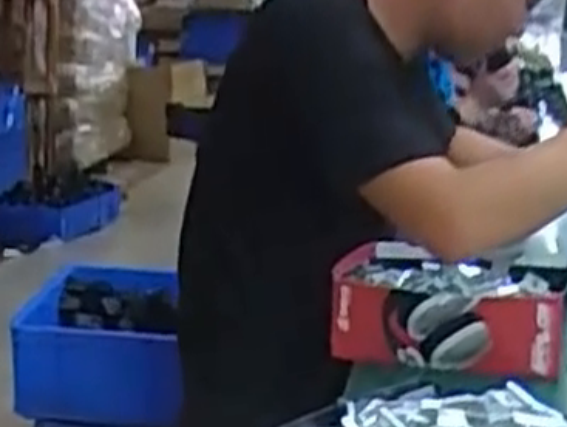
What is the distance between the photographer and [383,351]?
1.188m

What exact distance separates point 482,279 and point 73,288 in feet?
3.773

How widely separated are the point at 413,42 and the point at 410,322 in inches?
18.25

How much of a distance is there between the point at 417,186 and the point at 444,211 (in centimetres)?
6.6

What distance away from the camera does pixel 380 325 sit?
118.5 centimetres

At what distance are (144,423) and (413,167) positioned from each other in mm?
993

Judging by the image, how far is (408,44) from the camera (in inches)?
57.48

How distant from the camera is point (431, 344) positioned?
1175 millimetres

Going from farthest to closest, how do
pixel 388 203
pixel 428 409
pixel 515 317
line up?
pixel 388 203 → pixel 515 317 → pixel 428 409

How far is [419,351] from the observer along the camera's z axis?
1184 millimetres

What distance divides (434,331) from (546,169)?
0.243 meters

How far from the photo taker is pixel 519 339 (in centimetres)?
114.9

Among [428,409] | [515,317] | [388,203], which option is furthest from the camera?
[388,203]

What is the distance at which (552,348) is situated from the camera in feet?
3.830

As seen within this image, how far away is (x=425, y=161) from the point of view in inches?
48.98

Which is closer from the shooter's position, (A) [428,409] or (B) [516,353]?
(A) [428,409]

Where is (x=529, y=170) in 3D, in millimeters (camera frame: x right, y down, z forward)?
(265, -45, 1262)

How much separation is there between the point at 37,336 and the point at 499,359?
106.0cm

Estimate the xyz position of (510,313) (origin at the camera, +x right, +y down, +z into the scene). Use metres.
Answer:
(0.225, 0.100, 1.142)

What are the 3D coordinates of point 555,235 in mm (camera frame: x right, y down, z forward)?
(429, 37, 1840)

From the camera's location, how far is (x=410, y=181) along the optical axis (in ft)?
4.130

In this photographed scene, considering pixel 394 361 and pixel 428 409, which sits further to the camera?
pixel 394 361
